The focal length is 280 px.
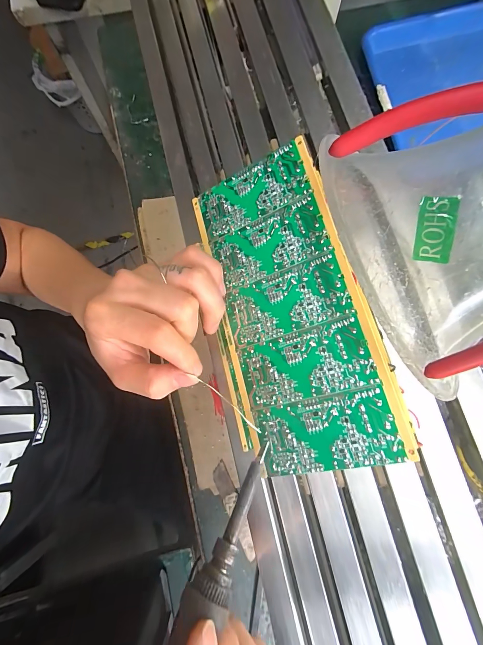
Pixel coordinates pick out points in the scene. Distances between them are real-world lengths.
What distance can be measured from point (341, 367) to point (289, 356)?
0.033 m

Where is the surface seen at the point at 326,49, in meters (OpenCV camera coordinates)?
(0.096, -0.306, 0.311)

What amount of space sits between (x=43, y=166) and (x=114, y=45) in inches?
49.37

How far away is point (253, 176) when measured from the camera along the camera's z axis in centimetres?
20.8

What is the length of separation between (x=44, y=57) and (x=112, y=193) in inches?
20.07

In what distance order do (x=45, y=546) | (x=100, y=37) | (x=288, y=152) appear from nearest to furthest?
(x=288, y=152) → (x=100, y=37) → (x=45, y=546)

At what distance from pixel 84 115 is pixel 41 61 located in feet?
0.661

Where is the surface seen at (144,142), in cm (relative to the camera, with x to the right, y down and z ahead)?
(-14.1, -26.2, 40.3)

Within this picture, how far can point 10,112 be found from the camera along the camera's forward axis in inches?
53.25

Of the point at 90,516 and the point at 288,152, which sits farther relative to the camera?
the point at 90,516

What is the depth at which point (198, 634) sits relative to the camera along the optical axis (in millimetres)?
114

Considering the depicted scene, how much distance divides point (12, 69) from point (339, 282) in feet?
6.950

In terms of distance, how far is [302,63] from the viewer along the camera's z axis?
0.318 metres

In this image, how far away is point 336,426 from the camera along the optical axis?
169 millimetres

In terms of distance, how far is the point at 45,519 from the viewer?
37.80 inches

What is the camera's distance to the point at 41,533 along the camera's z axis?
926 mm

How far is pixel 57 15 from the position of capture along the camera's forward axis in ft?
1.588

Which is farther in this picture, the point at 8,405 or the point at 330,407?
the point at 8,405

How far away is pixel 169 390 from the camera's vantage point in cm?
18.3

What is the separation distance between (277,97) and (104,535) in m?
1.317

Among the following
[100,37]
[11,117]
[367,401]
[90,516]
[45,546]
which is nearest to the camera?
[367,401]

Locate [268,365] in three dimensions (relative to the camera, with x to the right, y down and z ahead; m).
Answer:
(0.019, 0.029, 0.191)

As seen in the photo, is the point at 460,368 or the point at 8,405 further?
the point at 8,405
